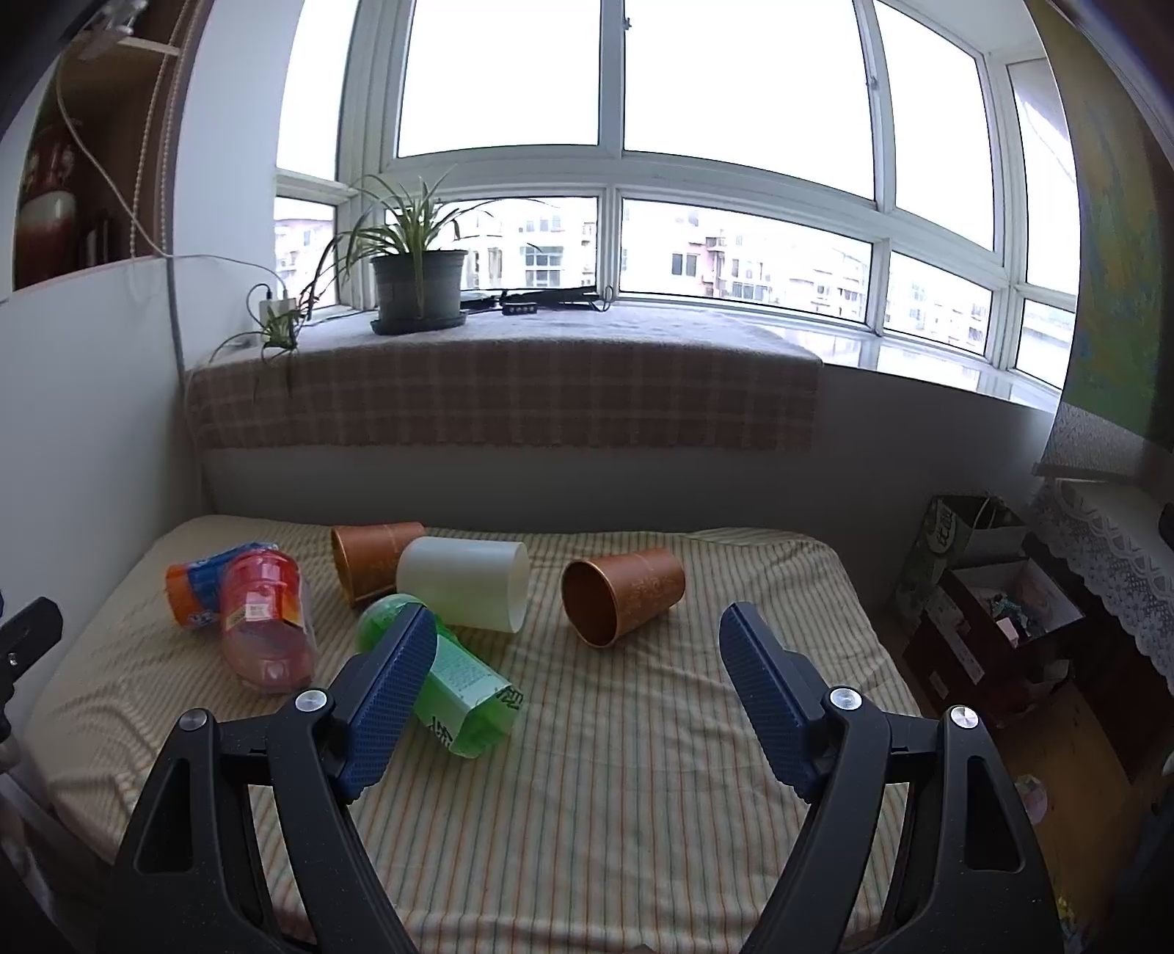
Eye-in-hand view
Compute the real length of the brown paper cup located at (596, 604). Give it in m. Measured end to end, the brown paper cup located at (596, 604) is approximately 0.100 meters.
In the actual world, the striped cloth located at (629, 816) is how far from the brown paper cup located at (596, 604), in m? Going straight from the striped cloth located at (629, 816) to the brown paper cup located at (596, 604) covers 0.181 meters.
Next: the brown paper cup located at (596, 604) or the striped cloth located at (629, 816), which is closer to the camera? Of the two, the brown paper cup located at (596, 604) and the striped cloth located at (629, 816), the one nearest the camera is the striped cloth.
